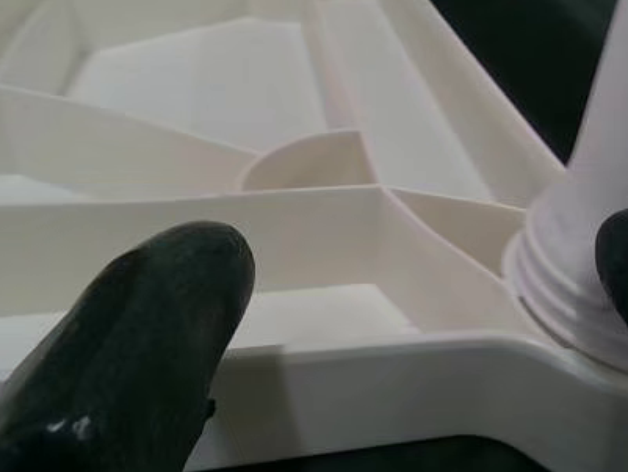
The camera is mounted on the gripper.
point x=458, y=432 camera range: 13.6cm
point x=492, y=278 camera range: 13.4cm
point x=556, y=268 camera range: 11.8cm
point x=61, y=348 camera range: 6.7cm
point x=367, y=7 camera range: 36.5cm
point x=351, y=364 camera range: 12.2cm
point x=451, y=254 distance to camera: 14.3cm
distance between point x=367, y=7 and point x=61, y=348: 33.7cm
